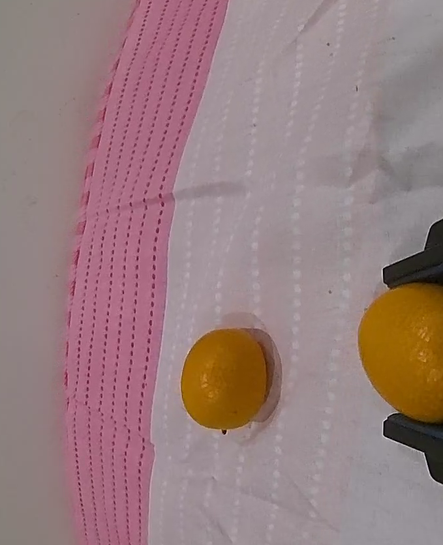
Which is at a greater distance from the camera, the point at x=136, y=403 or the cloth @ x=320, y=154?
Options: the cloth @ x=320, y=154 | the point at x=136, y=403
the point at x=136, y=403
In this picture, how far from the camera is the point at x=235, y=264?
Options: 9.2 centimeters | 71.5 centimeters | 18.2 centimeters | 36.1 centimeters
18.2 centimeters
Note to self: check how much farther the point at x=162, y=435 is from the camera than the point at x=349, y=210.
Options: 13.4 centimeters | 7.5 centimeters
7.5 centimeters
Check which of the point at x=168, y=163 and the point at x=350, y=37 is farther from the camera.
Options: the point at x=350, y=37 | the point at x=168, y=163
the point at x=168, y=163
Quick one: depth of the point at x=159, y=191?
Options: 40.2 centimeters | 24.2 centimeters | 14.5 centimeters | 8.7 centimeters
24.2 centimeters
